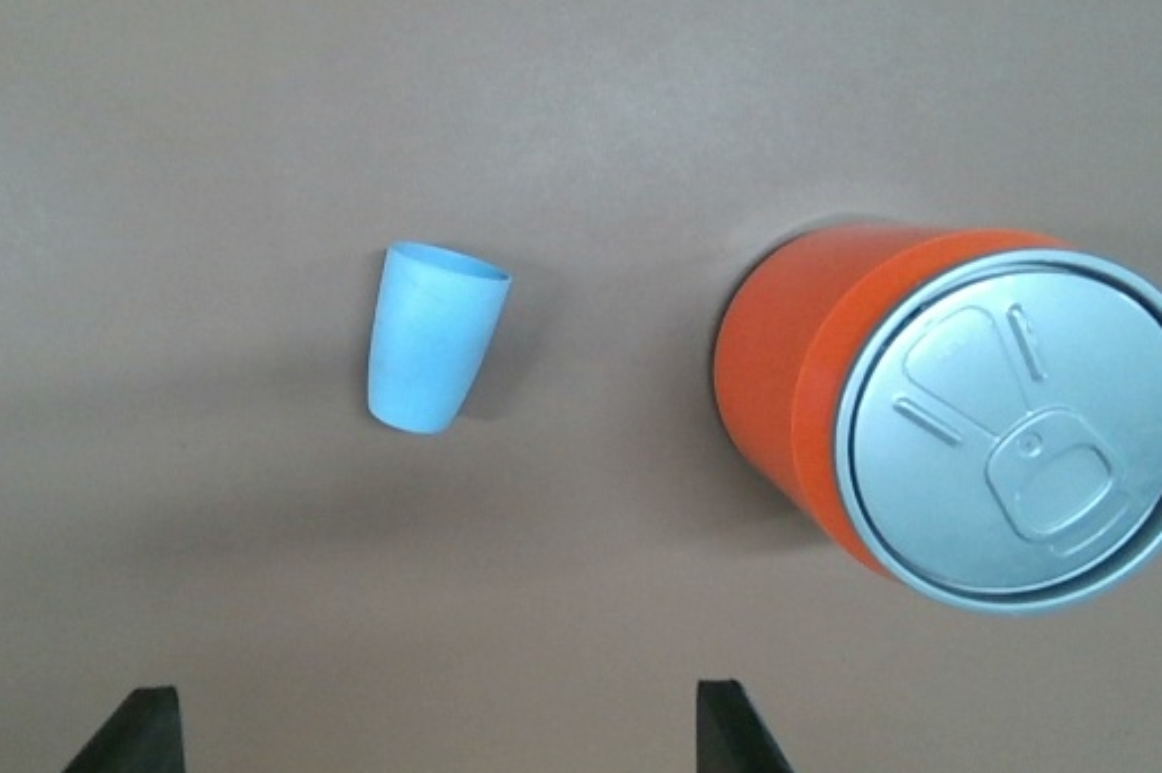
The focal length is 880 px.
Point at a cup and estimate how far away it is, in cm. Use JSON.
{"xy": [439, 299], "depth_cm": 50.8}
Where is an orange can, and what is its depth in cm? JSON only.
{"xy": [977, 401], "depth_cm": 37.8}
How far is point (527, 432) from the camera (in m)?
0.592
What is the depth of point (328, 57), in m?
0.546
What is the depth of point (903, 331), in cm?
37.3
